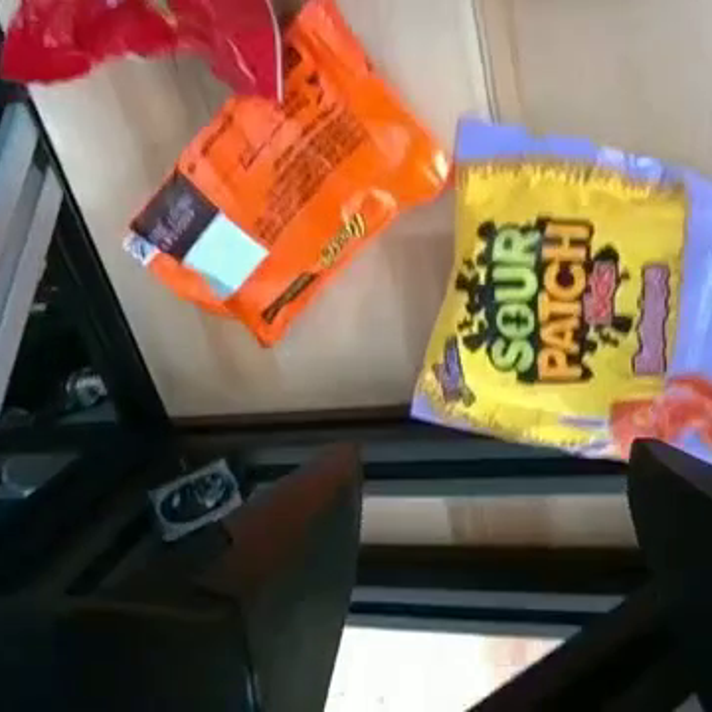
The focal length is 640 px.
Query: What's the along-axis gap between the gripper tips and the shiny yellow candy packet near [592, 315]?
Result: 4.3 cm
Query: wrist cam: the shiny yellow candy packet near [592, 315] above or below the jaws' center line, how far
Result: 1.3 cm up
Query: In image terms, is the shiny yellow candy packet near [592, 315] left of the end effector? (Y/N)
Result: N
